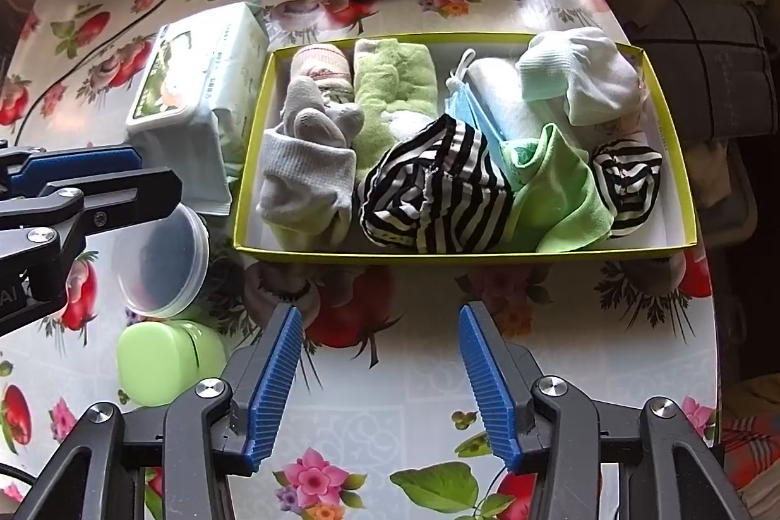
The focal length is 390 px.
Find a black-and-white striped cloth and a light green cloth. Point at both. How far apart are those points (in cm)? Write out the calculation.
Black-and-white striped cloth: at (436, 194), depth: about 19.3 cm
Light green cloth: at (559, 211), depth: about 20.1 cm
Difference across the image: about 7.3 cm
Depth difference = 20.1 - 19.3 = 0.8 cm
Distance = sqrt(difference across the image^2 + depth difference^2) = sqrt(7.3^2 + 0.8^2) = 7.3 cm
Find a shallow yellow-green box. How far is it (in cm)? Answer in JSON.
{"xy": [671, 228], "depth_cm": 20.4}
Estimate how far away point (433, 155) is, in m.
0.194
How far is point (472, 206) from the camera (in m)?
0.196
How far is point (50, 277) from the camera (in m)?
0.064
